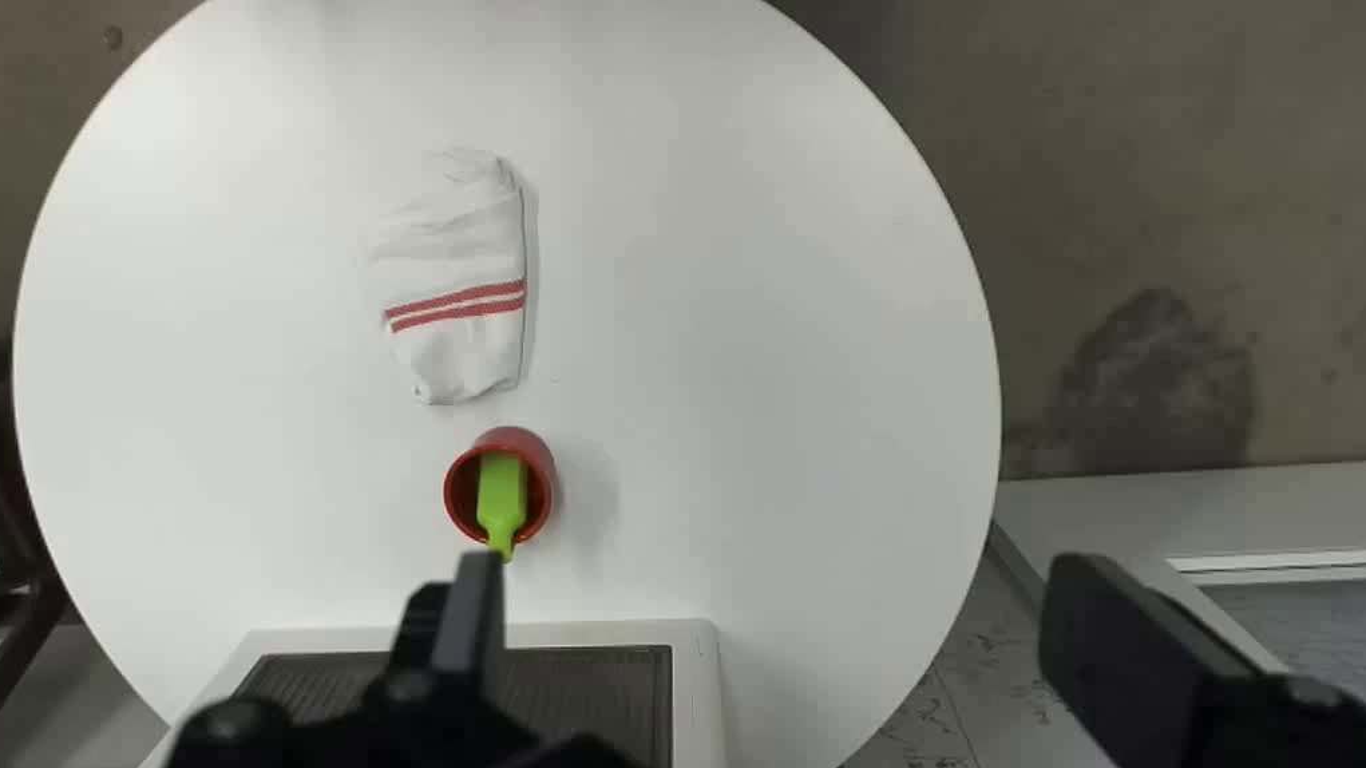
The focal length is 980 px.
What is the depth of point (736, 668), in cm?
93.6
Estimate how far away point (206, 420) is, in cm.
90.8
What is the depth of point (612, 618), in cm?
93.4
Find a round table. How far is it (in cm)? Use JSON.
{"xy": [756, 336], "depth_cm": 82.8}
